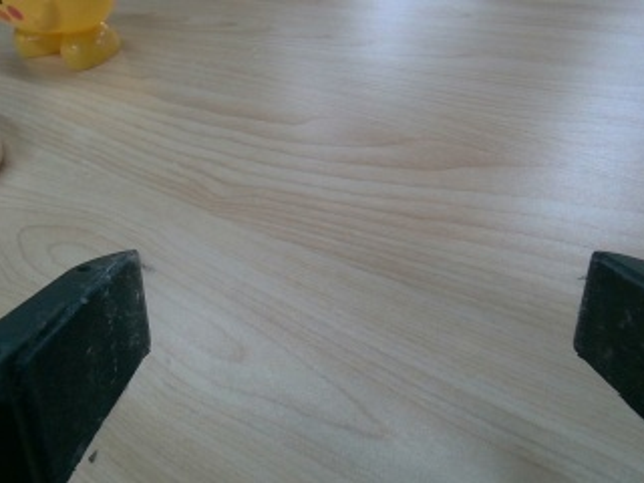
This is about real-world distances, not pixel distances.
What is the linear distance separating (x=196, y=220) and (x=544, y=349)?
13.6 centimetres

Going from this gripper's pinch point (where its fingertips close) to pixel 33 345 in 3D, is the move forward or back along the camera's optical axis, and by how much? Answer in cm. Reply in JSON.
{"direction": "back", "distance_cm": 5.5}

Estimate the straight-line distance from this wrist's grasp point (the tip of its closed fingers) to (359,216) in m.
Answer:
0.063

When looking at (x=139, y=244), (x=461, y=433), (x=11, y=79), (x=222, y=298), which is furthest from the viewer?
(x=11, y=79)

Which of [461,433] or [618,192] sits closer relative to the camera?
[461,433]

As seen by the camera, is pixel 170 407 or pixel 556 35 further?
pixel 556 35

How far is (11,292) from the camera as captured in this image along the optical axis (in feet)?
0.544

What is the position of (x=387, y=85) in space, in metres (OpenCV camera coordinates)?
(0.037, -0.088, 0.246)

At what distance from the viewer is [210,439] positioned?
0.118 meters

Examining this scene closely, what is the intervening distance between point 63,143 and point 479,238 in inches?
8.76

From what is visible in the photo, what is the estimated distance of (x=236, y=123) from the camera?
0.235 meters

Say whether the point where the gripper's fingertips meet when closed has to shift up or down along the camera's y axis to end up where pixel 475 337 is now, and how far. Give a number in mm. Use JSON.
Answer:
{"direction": "down", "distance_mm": 22}

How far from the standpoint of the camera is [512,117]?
0.682ft

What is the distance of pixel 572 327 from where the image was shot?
0.128 metres

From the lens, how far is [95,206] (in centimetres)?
19.8

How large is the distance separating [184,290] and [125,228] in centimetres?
5.0

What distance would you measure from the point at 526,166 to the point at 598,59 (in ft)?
0.364

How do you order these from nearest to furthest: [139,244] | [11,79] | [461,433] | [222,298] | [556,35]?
[461,433] → [222,298] → [139,244] → [556,35] → [11,79]

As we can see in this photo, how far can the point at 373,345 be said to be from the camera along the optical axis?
13.2 centimetres

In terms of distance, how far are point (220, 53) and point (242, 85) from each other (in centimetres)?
6.1

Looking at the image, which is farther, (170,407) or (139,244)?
(139,244)

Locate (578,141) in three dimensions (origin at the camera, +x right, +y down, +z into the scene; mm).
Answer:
(112, -43, 189)

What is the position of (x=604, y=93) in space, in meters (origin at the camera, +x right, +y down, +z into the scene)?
(0.140, -0.073, 0.213)

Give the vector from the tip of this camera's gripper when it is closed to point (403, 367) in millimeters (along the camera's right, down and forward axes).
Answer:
(14, 30, 13)

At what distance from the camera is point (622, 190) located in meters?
0.164

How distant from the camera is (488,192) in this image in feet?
0.567

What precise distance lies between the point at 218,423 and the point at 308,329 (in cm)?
3.8
